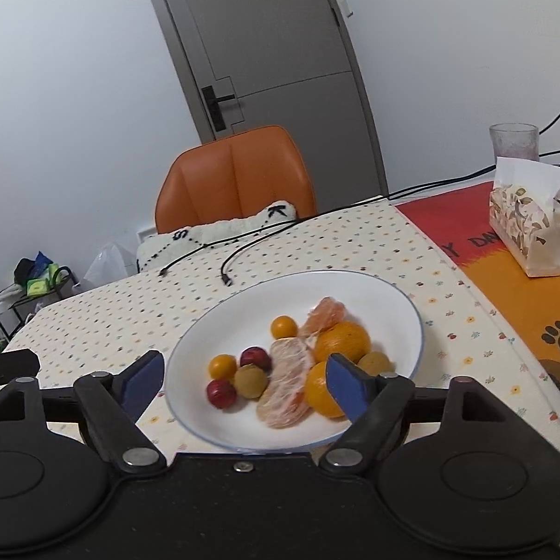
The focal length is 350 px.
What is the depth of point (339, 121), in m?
1.59
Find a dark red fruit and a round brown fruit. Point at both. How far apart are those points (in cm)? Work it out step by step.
Dark red fruit: at (222, 394), depth ≈ 25.3 cm
Round brown fruit: at (250, 381), depth ≈ 25.4 cm
Gap across the image ≈ 2.4 cm
Depth gap = 25.4 − 25.3 = 0.1 cm
Distance = √(gap across the image² + depth gap²) = √(2.4² + 0.1²) = 2.4 cm
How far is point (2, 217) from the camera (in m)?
1.75
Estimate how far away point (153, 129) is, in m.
1.60
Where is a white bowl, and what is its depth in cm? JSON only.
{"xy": [237, 325], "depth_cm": 33.3}
